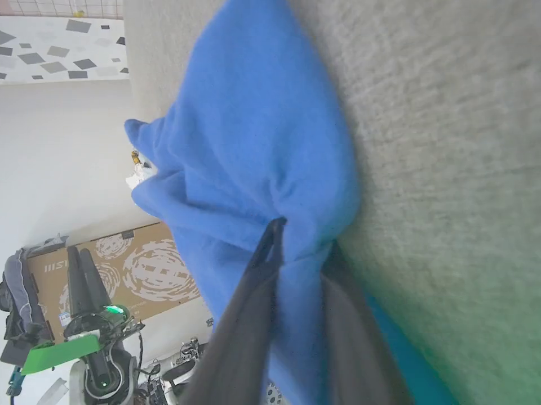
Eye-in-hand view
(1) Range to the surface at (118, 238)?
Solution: About 1401 millimeters
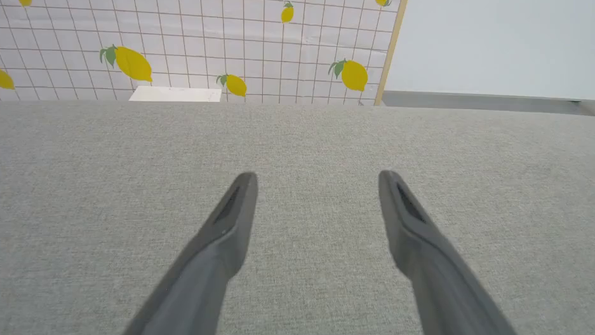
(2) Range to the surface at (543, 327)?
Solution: About 183 millimeters
